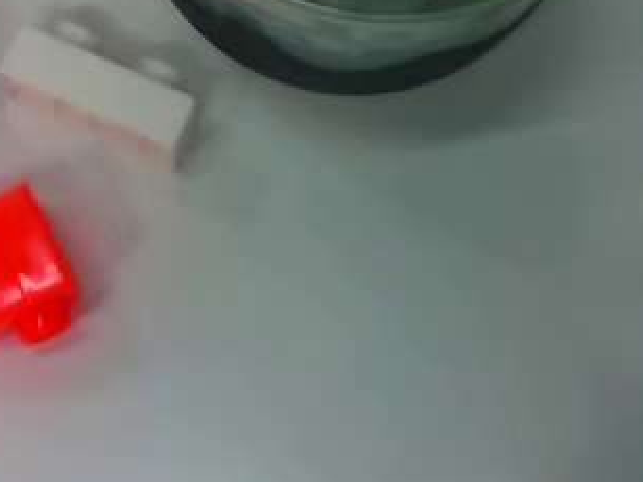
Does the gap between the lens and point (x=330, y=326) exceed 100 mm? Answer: Yes
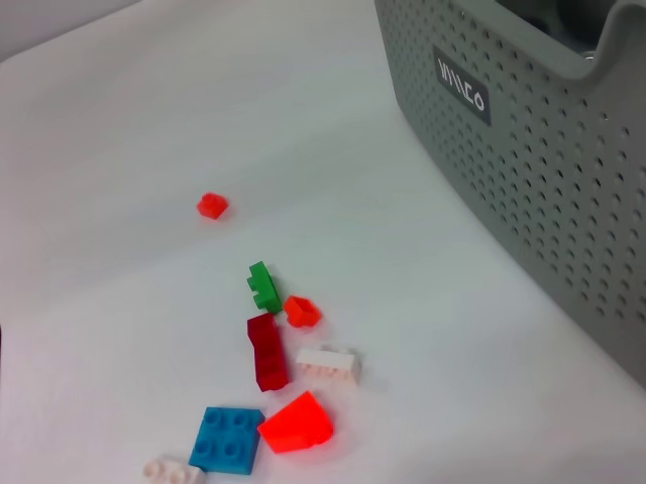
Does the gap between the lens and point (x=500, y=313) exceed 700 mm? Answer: No
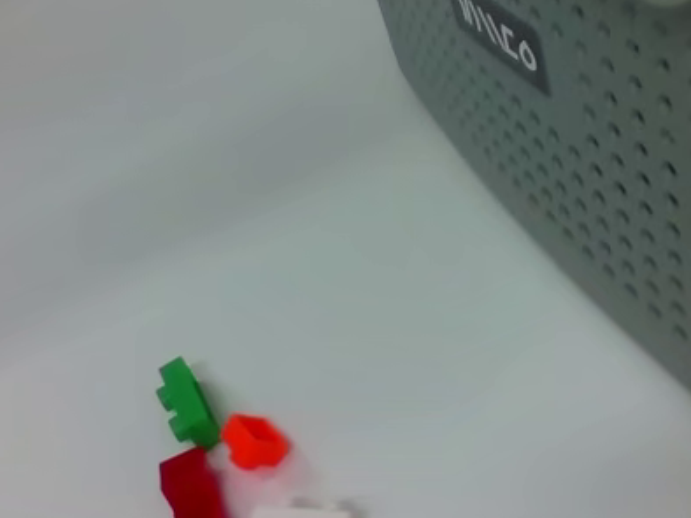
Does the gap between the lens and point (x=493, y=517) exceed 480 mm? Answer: No
